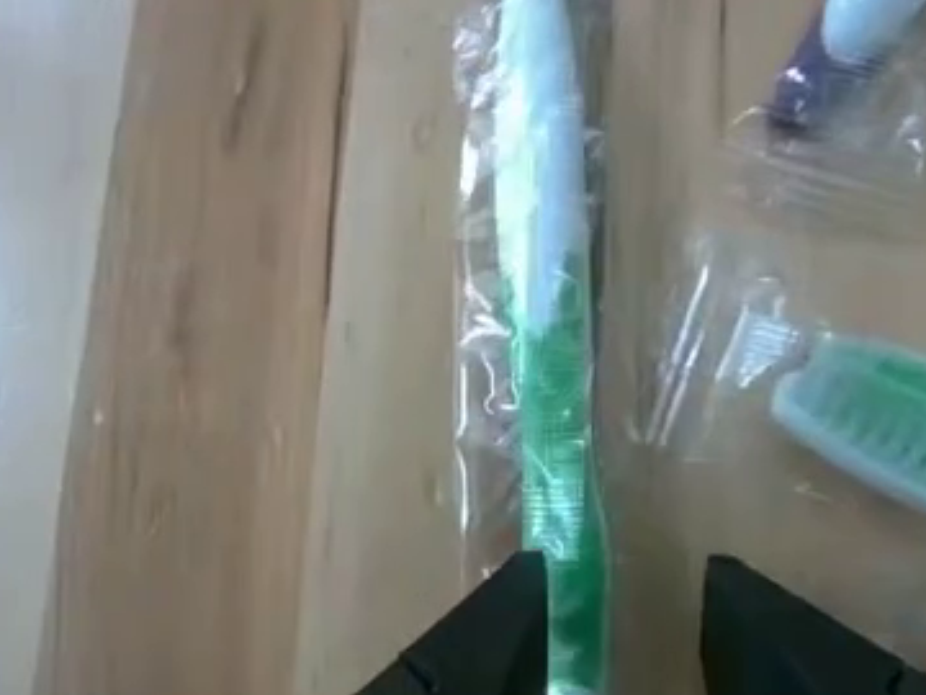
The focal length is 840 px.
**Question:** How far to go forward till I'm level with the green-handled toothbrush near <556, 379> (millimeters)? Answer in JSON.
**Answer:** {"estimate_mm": 13}

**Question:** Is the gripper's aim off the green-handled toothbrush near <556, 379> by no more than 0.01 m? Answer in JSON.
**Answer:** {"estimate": false}

